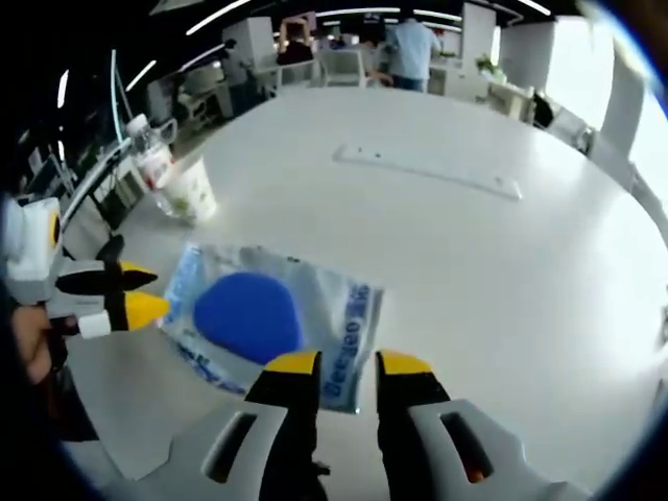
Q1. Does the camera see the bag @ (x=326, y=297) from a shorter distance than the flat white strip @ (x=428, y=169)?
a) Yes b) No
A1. a) Yes

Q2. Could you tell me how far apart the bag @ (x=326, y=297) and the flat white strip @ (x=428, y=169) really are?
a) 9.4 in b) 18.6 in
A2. a) 9.4 in

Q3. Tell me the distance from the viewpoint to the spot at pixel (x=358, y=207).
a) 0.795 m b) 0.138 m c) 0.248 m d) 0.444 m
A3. c) 0.248 m

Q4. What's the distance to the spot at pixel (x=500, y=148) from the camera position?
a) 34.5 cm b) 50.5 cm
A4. a) 34.5 cm

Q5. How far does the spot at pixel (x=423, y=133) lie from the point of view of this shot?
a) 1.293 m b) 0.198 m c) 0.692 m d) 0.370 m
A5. d) 0.370 m

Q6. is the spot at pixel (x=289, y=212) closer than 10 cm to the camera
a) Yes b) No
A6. b) No

